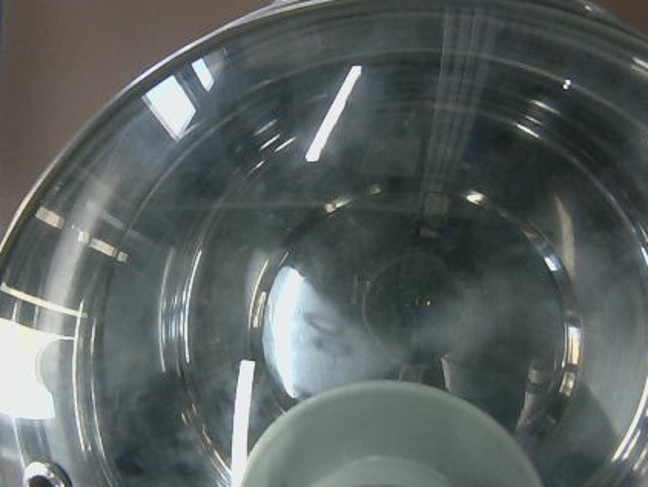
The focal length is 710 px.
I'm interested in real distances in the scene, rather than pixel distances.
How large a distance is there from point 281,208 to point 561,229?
103 millimetres

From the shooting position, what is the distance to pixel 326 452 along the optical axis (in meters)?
0.15

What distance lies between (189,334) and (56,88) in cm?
15.2

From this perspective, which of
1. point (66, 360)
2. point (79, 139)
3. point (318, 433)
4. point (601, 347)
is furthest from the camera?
point (601, 347)

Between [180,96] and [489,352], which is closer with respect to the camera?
[180,96]

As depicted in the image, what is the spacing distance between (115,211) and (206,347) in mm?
78

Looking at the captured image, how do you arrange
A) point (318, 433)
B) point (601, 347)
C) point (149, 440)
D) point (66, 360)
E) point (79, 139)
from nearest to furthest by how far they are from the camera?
point (318, 433)
point (79, 139)
point (66, 360)
point (149, 440)
point (601, 347)

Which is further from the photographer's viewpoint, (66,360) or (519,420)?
(519,420)

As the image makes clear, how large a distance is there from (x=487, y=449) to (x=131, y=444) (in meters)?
0.13

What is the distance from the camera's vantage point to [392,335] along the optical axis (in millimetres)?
286

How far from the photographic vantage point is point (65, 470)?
214 millimetres

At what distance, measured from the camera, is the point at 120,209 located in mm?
218

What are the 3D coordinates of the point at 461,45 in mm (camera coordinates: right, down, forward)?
(39, -55, 201)

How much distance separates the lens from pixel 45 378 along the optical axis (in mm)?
214

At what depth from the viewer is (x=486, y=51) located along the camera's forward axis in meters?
0.20

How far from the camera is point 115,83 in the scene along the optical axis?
0.34 metres

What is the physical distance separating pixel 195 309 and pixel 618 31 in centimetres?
17.1

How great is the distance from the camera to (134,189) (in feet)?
0.71

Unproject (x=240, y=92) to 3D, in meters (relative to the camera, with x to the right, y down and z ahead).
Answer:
(-0.024, -0.044, 0.209)

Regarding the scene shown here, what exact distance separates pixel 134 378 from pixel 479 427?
0.13 meters

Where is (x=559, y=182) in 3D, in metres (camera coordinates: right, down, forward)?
(0.082, -0.021, 0.247)

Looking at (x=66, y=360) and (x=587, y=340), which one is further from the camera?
(x=587, y=340)

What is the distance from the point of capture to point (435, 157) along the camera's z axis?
0.25 m
